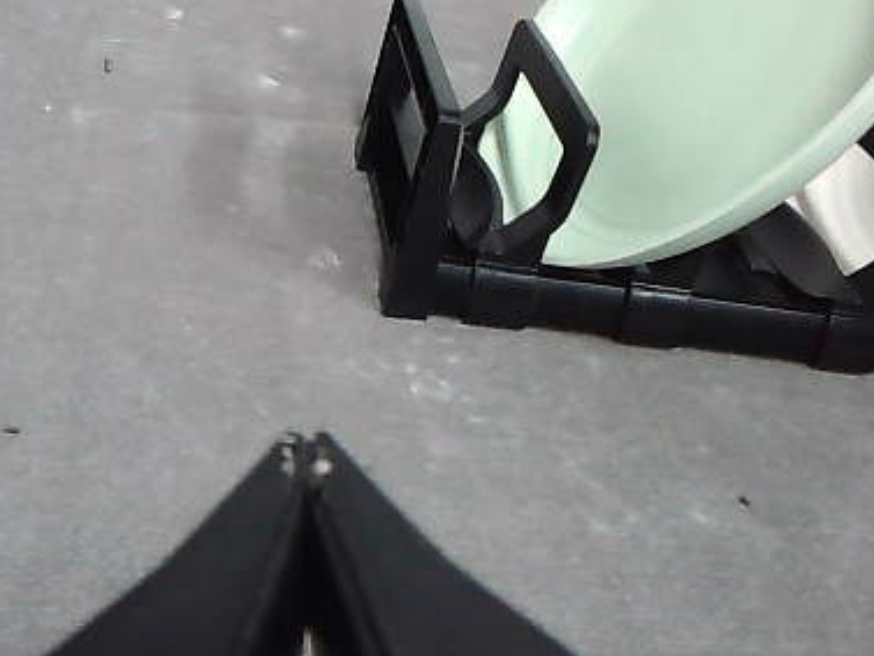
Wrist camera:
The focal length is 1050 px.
The gripper tips — how far from the plate seen at (747, 22)? [cm] 33.2
In which lateral direction, left or right, does the rack seen at (763, 290) sit relative to the gripper? right
By how much should the gripper move forward to bring its tips level with the rack seen at (763, 290)? [cm] 27.4
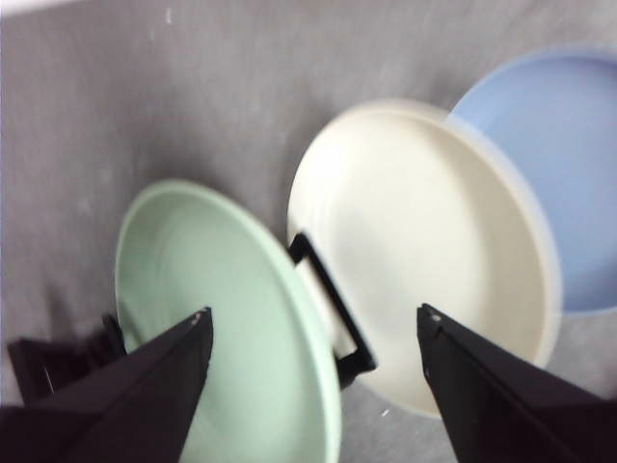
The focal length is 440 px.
The gripper tips — how far from the green plate seen at (194, 251)? [cm] 17.3
